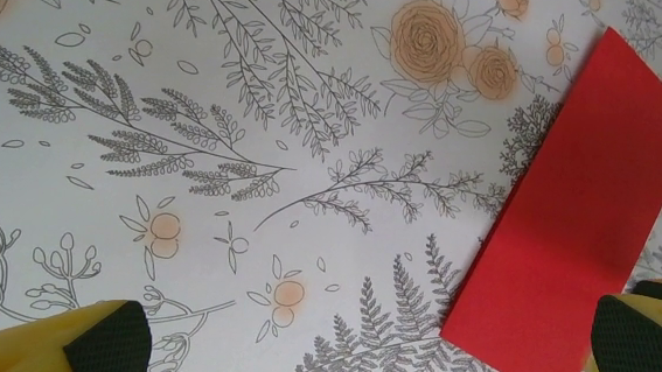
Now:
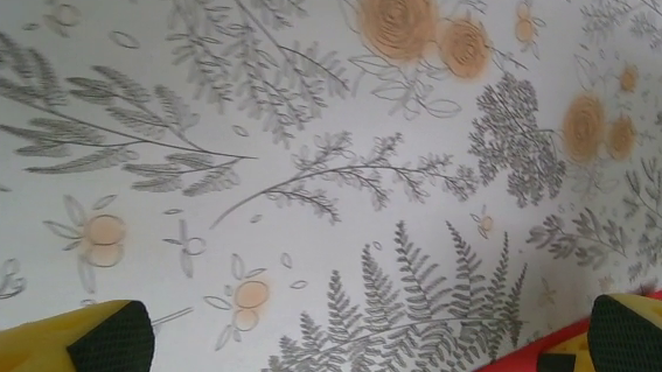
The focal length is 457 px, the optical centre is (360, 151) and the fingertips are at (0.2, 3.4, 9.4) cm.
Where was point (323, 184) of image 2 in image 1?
[356, 196]
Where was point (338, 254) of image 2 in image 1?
[369, 262]
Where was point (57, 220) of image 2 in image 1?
[128, 216]
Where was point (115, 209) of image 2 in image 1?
[174, 208]
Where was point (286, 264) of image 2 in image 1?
[321, 267]
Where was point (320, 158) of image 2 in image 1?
[353, 171]
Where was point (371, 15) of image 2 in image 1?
[402, 44]
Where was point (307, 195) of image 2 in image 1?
[341, 205]
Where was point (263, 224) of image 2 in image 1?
[300, 229]
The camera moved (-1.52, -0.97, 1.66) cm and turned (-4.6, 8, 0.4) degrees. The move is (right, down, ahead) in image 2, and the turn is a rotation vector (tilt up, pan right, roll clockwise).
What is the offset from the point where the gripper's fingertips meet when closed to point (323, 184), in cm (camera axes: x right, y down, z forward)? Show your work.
Match in image 1: (356, 196)
Lens distortion: small
Without the rotation = (356, 196) rotated by (4.6, -8, -0.4) degrees = (292, 160)
Shift in x = 292 - 323 = -31 px
Pixels from centre = 292 - 360 = -68 px
Depth = (focal length * move right - pixels from centre * move ahead) / shift = (457 * (-1.52) - (-68) * 1.66) / (-31) = (-694.64 - (-112.88)) / (-31) = -581.76 / (-31) = 18.8 cm
Right of the camera = (x - centre x) * depth / focal length = (323 - 360) * 18.8 / 457 = -1.5 cm
Down from the camera = (y - centre y) * depth / focal length = (184 - 151) * 18.8 / 457 = 1.4 cm
From the fingertips = (right, down, depth) - fingertips = (-1.5, 1.4, 18.8) - (0.2, 3.4, 9.4) = (-1.7, -2.0, 9.4) cm
Between the fingers? no
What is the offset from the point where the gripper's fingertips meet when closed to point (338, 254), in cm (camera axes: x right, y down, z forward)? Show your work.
Match in image 1: (369, 262)
Lens distortion: small
Without the rotation = (369, 262) rotated by (4.6, -8, -0.4) degrees = (306, 225)
Shift in x = 306 - 338 = -32 px
Pixels from centre = 306 - 360 = -54 px
Depth = (focal length * move right - pixels from centre * move ahead) / shift = (457 * (-1.52) - (-54) * 1.66) / (-32) = (-694.64 - (-89.64)) / (-32) = -605 / (-32) = 18.9 cm
Right of the camera = (x - centre x) * depth / focal length = (338 - 360) * 18.9 / 457 = -0.9 cm
Down from the camera = (y - centre y) * depth / focal length = (254 - 151) * 18.9 / 457 = 4.3 cm
From the fingertips = (right, down, depth) - fingertips = (-0.9, 4.3, 18.9) - (0.2, 3.4, 9.4) = (-1.1, 0.9, 9.5) cm
Between the fingers? no
